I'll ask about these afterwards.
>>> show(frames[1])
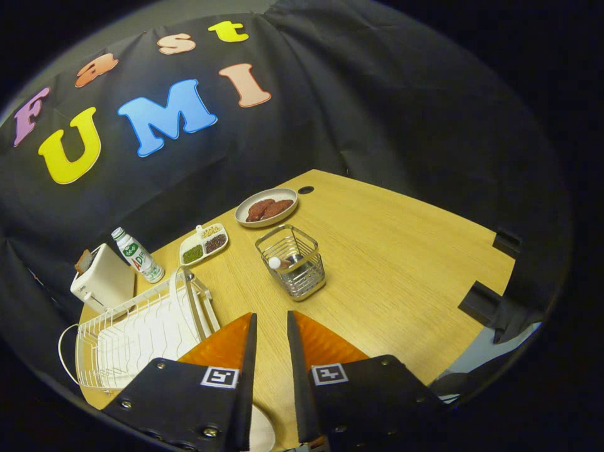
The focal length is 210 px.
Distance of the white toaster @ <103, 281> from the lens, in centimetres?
about 28.7cm

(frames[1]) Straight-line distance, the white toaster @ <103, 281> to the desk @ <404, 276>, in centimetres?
about 60.9cm

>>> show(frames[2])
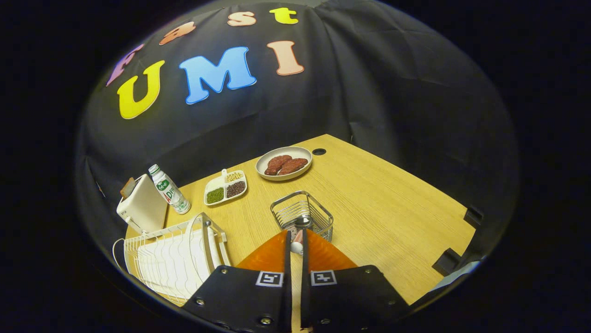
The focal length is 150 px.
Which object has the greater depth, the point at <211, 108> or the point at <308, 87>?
the point at <308, 87>

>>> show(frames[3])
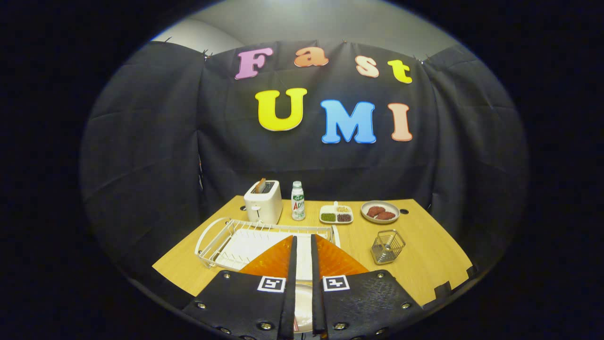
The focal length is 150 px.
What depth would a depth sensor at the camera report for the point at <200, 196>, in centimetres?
about 92.5cm

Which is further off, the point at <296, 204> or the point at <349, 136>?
the point at <349, 136>

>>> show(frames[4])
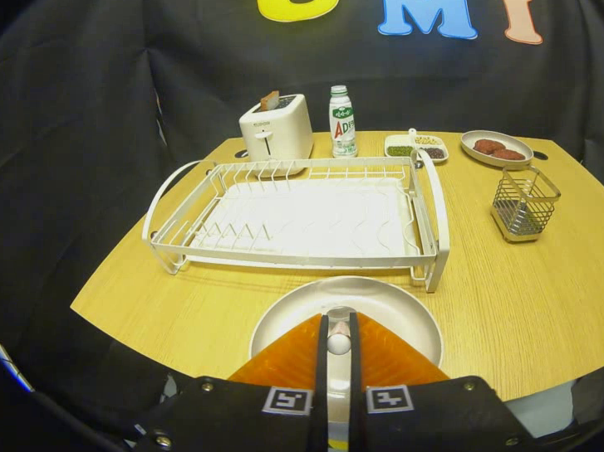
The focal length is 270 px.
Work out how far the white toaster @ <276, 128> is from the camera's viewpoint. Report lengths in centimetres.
about 50.7cm

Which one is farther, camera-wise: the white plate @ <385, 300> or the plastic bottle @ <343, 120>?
the plastic bottle

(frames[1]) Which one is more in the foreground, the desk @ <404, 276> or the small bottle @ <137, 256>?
the desk

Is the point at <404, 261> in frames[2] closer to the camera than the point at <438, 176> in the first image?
yes

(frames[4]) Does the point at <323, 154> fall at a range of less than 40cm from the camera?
no

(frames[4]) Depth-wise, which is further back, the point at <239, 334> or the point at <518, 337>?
the point at <239, 334>

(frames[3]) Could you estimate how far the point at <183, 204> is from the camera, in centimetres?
about 76.8cm

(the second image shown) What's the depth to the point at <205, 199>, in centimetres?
about 39.1cm

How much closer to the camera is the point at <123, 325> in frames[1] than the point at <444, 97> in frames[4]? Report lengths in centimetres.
44.4cm

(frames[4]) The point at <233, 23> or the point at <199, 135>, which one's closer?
the point at <233, 23>

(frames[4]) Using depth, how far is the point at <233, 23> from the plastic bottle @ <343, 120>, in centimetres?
about 64.9cm

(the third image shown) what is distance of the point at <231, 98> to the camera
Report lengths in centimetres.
about 83.8cm

